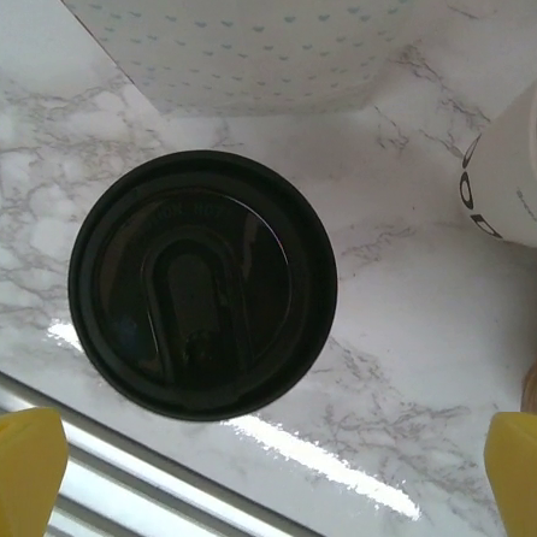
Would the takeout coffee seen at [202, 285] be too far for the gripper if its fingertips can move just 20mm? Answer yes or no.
yes
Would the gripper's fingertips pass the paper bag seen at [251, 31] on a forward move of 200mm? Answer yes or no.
yes
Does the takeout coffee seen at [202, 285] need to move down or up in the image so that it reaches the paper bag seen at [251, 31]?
up
